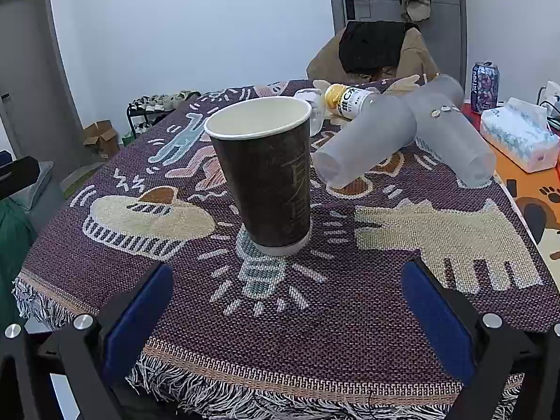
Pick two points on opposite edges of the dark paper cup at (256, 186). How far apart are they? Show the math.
True span ≈ 13.9 cm
Edges: (256, 246), (258, 98)
Span in pixels = sqrt((258 - 256)^2 + (246 - 98)^2) = 148 px
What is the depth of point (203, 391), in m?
0.16
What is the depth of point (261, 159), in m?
0.21
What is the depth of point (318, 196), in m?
0.35
